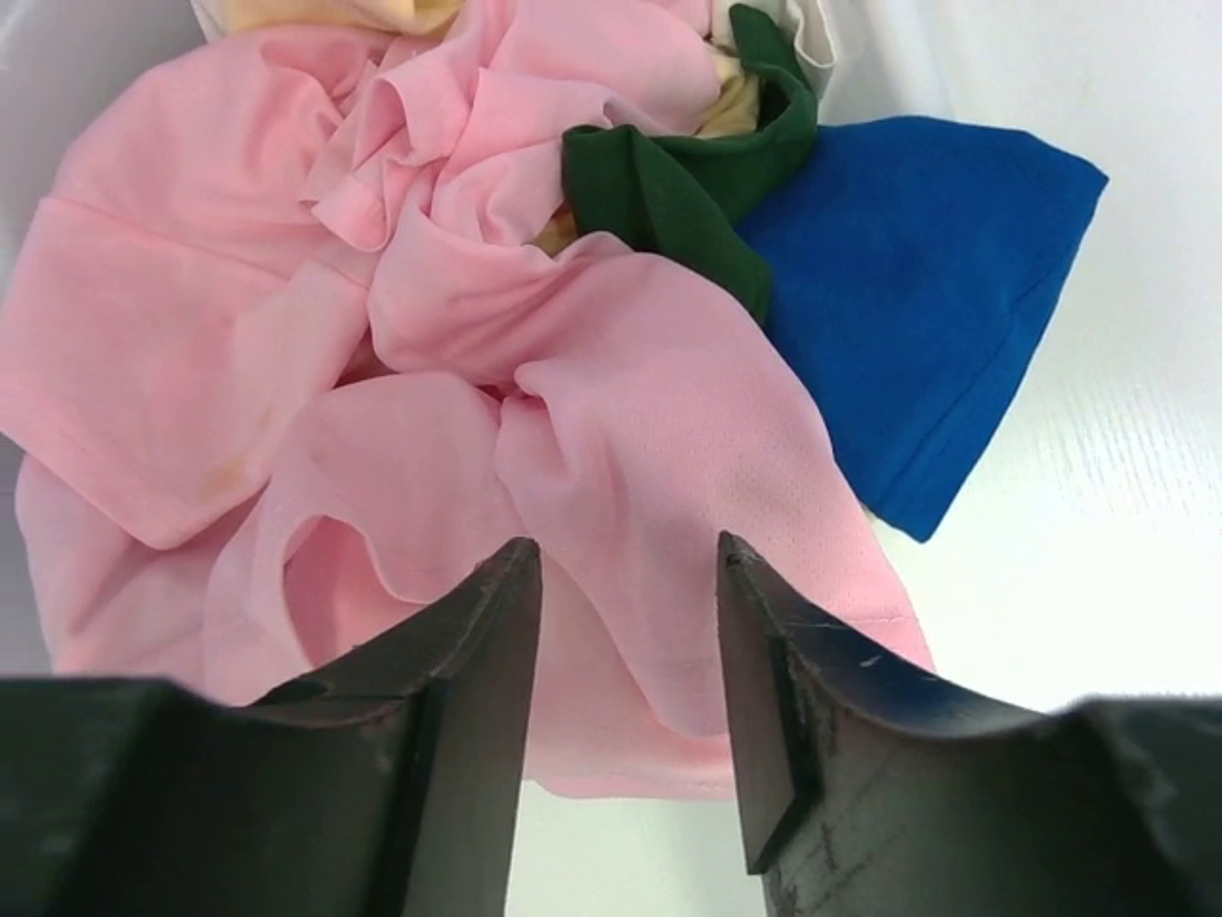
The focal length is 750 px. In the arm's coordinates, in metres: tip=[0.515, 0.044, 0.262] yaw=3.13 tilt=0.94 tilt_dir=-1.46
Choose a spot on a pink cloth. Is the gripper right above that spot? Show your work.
Pink cloth: at (298, 214)
Going straight down, the gripper lands at: (640, 550)
Error right in the image ~ -0.134 m
Error up in the image ~ 0.113 m
Image right, in the arm's axes = (cos(yaw), sin(yaw)) = (cos(3.13), sin(3.13)) = (-1.000, 0.012)
Image up, in the arm's axes = (-sin(yaw), cos(yaw)) = (-0.012, -1.000)
Move = error right * image right + error up * image up = -0.134 * (-1.000, 0.012) + 0.113 * (-0.012, -1.000) = (0.133, -0.115) m
New position = tip + move = (0.515, 0.044) + (0.133, -0.115) = (0.648, -0.071) m
Distance to move = sqrt(0.133**2 + (-0.115)**2) = 0.176 m
Lined up (within 0.02 m)? 0.176 >= 0.02, so no
